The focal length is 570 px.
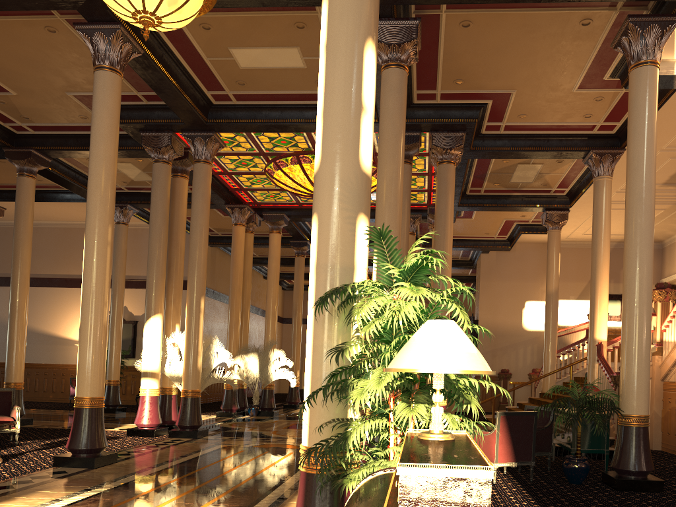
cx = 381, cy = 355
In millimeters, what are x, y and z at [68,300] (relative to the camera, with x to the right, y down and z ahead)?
(-11022, -1946, 20039)

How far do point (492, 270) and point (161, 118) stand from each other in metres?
13.5

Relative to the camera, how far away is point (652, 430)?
1122cm

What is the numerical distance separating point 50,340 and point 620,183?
18.8m

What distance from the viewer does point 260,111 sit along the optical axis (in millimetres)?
10585

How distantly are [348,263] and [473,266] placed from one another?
21.5 m

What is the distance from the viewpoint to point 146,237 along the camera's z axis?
19.9 meters

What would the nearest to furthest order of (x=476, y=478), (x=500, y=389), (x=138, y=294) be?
(x=476, y=478) → (x=500, y=389) → (x=138, y=294)

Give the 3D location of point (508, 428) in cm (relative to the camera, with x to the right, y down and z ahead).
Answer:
(160, 92, 724)

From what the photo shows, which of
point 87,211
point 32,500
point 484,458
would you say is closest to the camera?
point 484,458

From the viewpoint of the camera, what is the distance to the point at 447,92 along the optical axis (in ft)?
32.2

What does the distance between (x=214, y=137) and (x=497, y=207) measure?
7747 millimetres

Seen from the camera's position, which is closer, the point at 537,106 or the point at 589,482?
the point at 589,482

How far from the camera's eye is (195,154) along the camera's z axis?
1117 centimetres

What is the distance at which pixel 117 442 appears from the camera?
1007 centimetres

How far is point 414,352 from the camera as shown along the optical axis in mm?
2038

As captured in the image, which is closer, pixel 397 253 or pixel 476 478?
pixel 476 478

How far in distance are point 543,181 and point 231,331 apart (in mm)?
9075

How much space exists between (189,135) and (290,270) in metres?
17.1

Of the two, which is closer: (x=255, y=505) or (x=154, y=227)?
(x=255, y=505)

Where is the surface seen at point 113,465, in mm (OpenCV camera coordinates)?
(-3647, 1485, 7796)

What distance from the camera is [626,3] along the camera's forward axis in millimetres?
7402

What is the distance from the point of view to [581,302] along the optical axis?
20.9m
